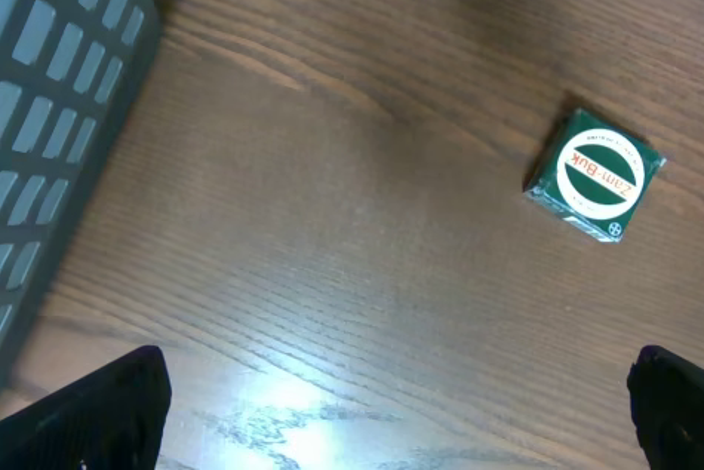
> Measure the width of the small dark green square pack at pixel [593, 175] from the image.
Maybe 6.3 cm.
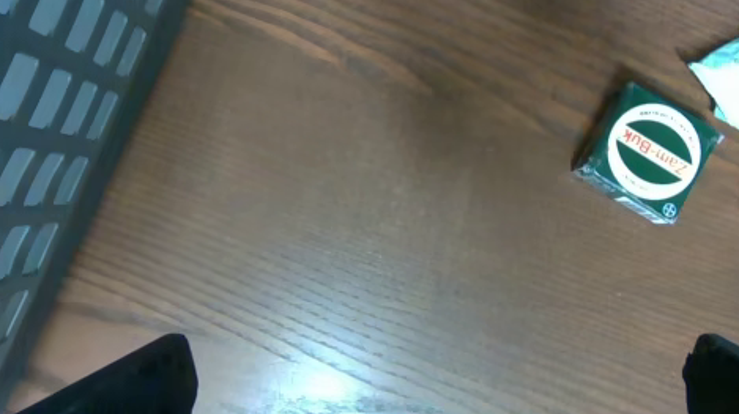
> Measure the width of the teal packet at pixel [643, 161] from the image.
Maybe 6.4 cm.
